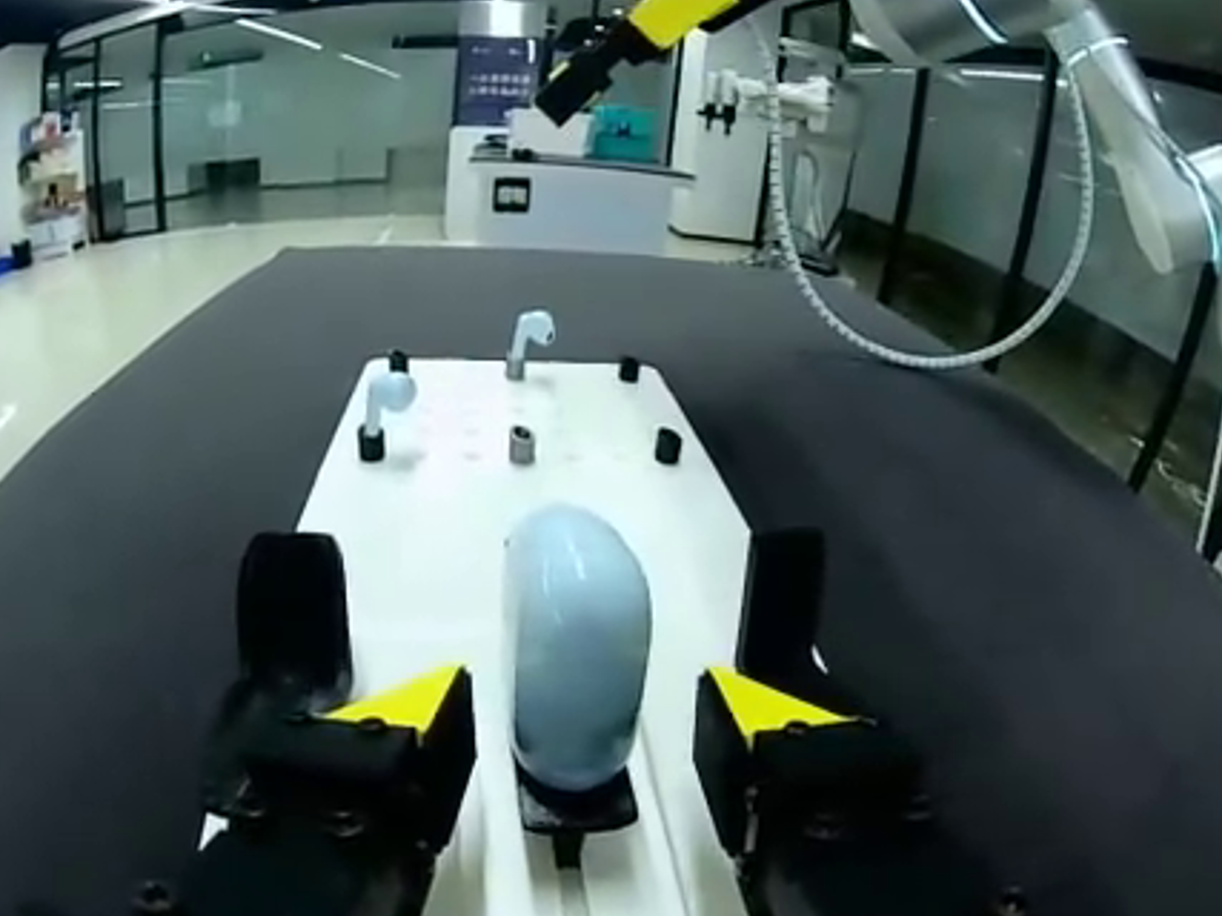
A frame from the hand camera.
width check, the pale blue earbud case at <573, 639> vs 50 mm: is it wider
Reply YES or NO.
NO
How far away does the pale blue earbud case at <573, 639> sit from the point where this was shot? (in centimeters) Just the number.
8.6
